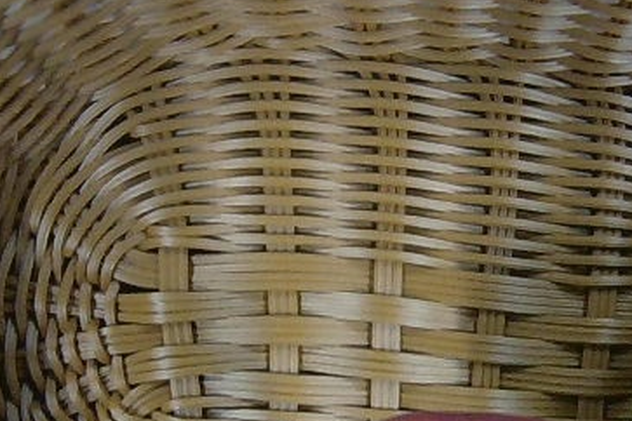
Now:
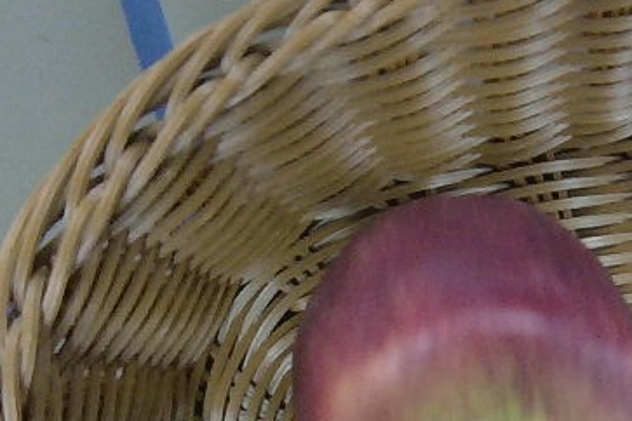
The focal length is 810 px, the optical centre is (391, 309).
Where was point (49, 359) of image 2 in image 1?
out of view
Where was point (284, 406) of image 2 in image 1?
[100, 219]
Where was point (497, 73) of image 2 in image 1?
out of view
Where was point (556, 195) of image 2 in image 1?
[396, 96]
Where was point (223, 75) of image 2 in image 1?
out of view
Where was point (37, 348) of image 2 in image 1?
out of view
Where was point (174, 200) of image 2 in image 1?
out of view
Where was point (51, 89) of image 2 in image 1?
out of view
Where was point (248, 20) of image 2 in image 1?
out of view
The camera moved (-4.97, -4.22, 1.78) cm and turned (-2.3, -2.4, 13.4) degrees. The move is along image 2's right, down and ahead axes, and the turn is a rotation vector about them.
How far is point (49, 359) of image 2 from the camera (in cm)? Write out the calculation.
Same point in image 1: out of view, so can't triangulate
Depth by eye ≈ 16.1 cm
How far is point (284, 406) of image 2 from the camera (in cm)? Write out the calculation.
Same point in image 1: (100, 219)
Lens distortion: small
Corrected for the turn = (100, 219) rotated by (2.3, 2.4, -13.4) degrees = (120, 253)
Disparity in x = 120 − 284 = -164 px
Pixels from centre = 120 − 391 = -271 px
Depth = (focal length × move right − pixels from centre × move ahead) / disparity = (810 × (-4.97) − (-271) × 1.78) / (-164) = (-4025.7 − (-482.38)) / (-164) = -3543.32 / (-164) = 21.6 cm
